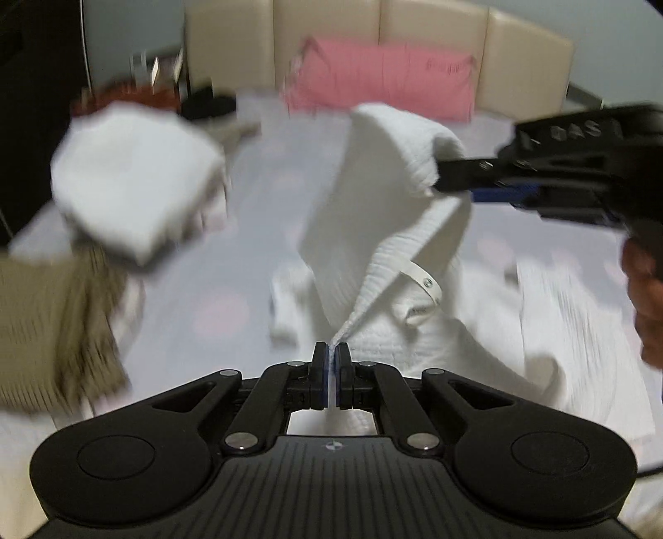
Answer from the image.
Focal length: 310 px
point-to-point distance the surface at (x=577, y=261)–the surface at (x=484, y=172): 50.2 centimetres
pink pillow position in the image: (x=385, y=78)
